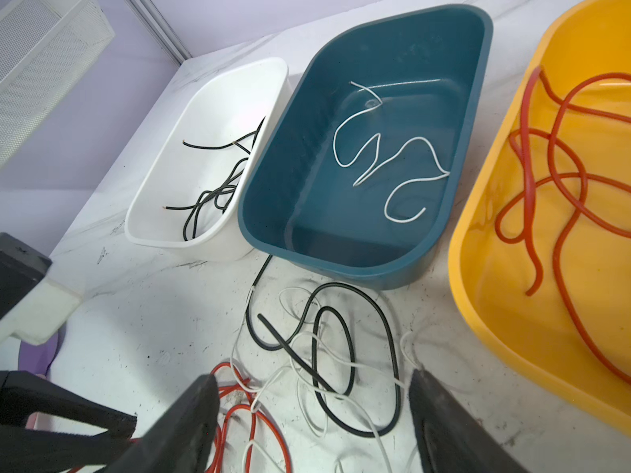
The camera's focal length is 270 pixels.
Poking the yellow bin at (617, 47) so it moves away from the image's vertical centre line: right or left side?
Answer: left
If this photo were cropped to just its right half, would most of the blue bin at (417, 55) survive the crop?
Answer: yes
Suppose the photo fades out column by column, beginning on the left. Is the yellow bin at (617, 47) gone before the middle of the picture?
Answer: no
